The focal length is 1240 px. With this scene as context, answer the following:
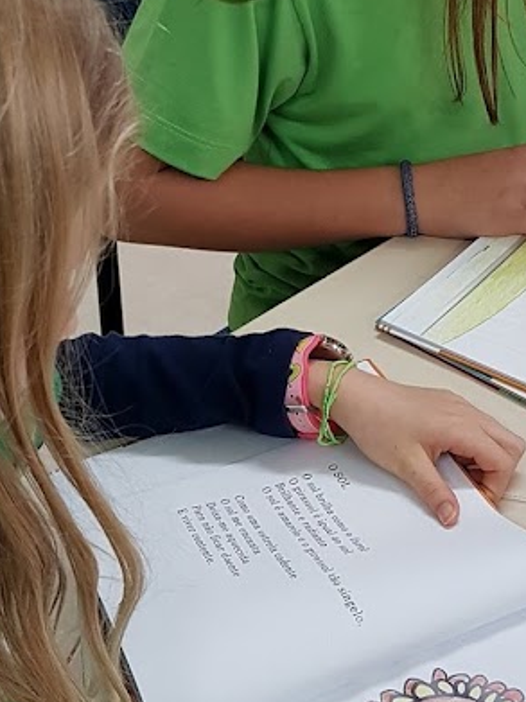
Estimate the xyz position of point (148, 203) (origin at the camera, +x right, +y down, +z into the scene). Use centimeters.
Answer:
(-9, -12, 103)

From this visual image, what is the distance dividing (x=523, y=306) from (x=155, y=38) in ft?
1.18

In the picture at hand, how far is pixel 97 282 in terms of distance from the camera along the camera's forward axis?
50.0 inches

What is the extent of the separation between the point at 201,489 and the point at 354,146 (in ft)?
1.43

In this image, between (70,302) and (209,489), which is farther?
(209,489)

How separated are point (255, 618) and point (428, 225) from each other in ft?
1.41

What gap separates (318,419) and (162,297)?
1.42m

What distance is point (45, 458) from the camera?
0.66 meters

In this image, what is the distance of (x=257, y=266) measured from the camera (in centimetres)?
117

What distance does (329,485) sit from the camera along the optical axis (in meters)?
0.74

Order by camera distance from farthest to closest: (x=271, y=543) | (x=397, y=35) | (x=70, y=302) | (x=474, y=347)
(x=397, y=35) > (x=474, y=347) > (x=271, y=543) > (x=70, y=302)

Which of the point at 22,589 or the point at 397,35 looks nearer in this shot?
the point at 22,589

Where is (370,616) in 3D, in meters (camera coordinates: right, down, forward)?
(0.05, 0.13, 0.62)

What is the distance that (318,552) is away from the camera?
0.68 meters

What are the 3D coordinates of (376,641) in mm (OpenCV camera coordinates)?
(56, 144, 609)

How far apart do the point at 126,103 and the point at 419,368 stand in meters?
0.35

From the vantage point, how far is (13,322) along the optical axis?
461 mm

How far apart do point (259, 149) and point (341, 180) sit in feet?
0.38

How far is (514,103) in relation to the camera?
42.9 inches

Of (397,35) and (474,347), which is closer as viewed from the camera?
(474,347)

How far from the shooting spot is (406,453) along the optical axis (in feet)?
2.37

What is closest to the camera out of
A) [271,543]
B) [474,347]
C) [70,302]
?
[70,302]

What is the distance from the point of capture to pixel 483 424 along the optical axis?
2.41ft
